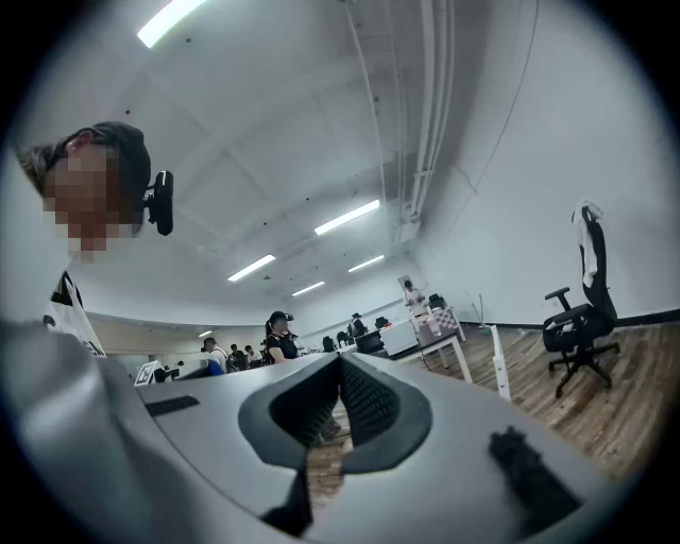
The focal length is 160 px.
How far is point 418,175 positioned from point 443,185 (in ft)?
2.548

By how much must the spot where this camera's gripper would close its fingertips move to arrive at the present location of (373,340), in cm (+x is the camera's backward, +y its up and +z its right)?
(-171.6, -75.5, 36.6)

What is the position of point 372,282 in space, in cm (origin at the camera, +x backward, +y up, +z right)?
(-573.8, -32.2, 104.7)

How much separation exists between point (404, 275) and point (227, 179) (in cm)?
565.7

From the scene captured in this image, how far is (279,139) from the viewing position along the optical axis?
1.892 metres

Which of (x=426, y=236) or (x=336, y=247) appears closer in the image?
(x=426, y=236)

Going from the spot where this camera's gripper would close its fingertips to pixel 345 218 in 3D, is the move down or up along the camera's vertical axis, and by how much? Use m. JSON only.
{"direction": "up", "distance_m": 1.003}

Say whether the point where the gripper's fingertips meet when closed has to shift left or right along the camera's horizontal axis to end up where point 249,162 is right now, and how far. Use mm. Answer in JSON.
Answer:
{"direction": "left", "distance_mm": 1473}

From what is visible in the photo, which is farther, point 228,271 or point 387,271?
point 387,271

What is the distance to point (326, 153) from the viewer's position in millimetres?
2334

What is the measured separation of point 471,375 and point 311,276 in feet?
17.669

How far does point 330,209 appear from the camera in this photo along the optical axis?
349.8 centimetres

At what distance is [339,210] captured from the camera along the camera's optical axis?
3607 millimetres

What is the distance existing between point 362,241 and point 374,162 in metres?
2.513

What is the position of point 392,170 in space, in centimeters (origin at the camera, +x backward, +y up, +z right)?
(-283.7, 207.5, 98.9)

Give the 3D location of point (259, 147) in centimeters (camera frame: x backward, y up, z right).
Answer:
(-187.0, 188.8, -125.2)

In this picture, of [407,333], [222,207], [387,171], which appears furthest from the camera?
[387,171]

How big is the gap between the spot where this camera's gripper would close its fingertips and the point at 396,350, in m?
1.480

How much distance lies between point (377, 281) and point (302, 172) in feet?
14.066

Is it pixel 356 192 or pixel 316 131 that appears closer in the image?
pixel 316 131

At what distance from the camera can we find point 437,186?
104.30 inches

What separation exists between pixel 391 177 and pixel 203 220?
391.8 centimetres

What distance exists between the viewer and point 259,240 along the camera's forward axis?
140.48 inches

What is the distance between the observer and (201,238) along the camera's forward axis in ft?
9.107

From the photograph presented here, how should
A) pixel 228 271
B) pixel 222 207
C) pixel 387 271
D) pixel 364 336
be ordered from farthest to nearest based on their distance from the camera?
pixel 387 271
pixel 228 271
pixel 222 207
pixel 364 336

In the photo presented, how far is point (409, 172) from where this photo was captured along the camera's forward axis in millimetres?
2834

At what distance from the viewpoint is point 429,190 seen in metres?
2.968
